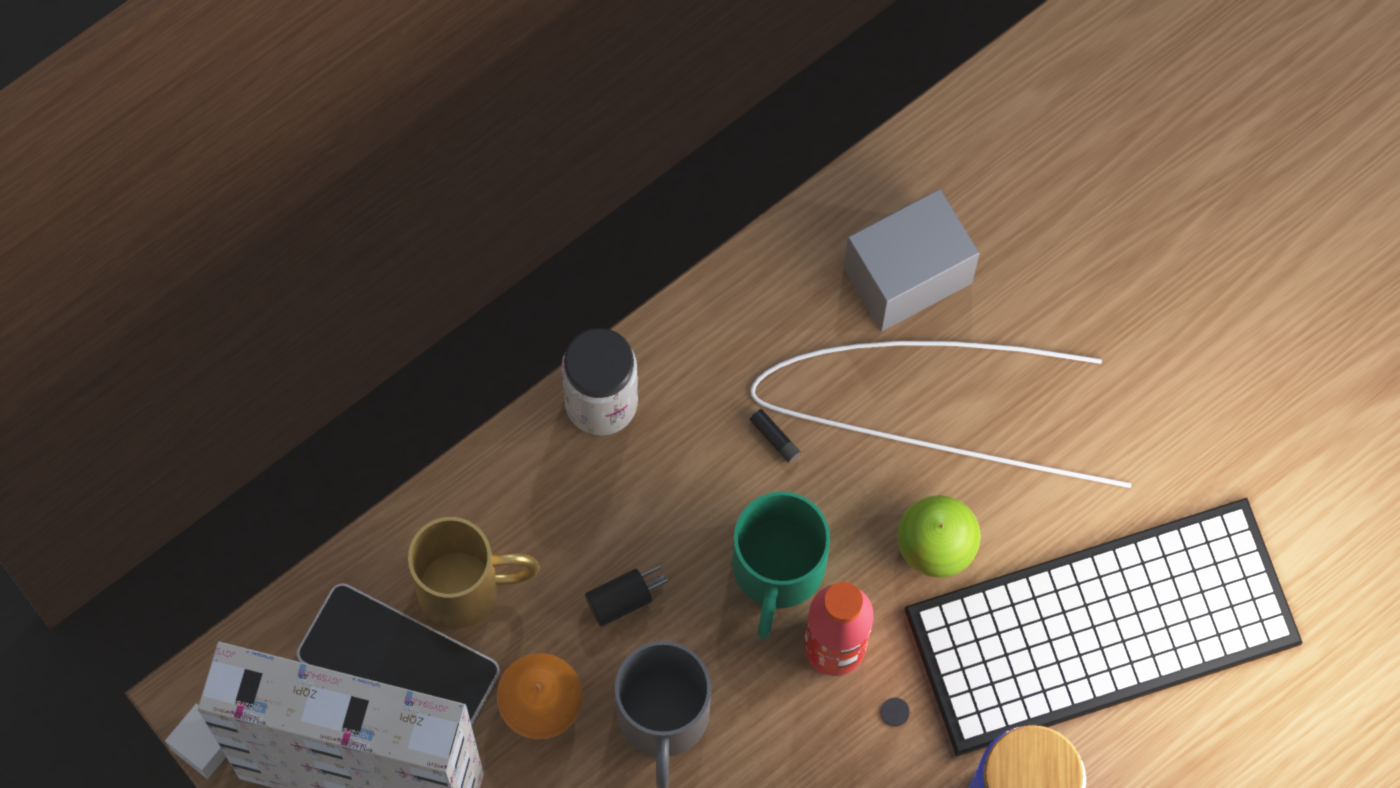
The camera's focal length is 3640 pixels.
Query: Estimate depth: the box at (910, 259).
[a] 3.01 metres [b] 4.98 metres
Result: a
Query: depth of the phone at (395, 650)
[a] 2.98 metres [b] 2.03 metres
Result: a
Query: Is the bottle at (838, 629) less than 4.9 metres from the camera?
[a] Yes [b] No
Result: a
Query: What is the distance between the camera and pixel (1039, 613)?
[a] 6.15 metres [b] 2.99 metres
Result: b
Query: Find the depth of pixel (1268, 566).
[a] 22.59 metres [b] 11.53 metres [c] 3.00 metres [d] 5.88 metres
Result: c
Query: Compute the depth of pixel (353, 766) in camera coordinates.
[a] 1.59 metres [b] 2.76 metres [c] 4.77 metres
Result: b
Query: how far is it the bottle at (838, 629) to pixel (940, 191)
[a] 0.40 metres [b] 0.84 metres
Result: a
Query: How much farther from the viewer is pixel (774, 185) than pixel (1021, 572)?
[a] 1.11 metres [b] 1.61 metres
Result: a
